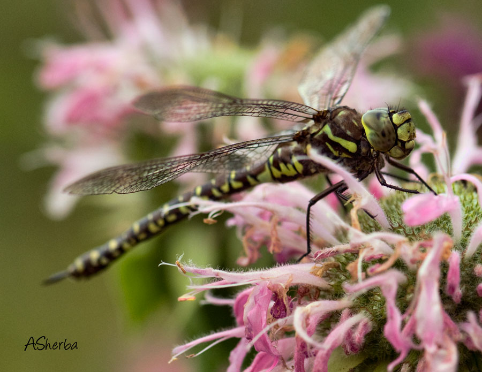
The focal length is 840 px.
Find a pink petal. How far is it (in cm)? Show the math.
Position in the image: (431, 296)
Endpoints: (427, 349), (436, 233)
Span in pixels = sqrt((436 - 427)^2 + (349 - 233)^2) = 116 px
Real span: about 1.8 cm
Distance from the camera = focal length * real span / span in pixels = 840 * 1.8 / 116 = 13.0 cm
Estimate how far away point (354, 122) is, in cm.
16.2
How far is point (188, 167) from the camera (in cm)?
16.8
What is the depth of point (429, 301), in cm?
12.9
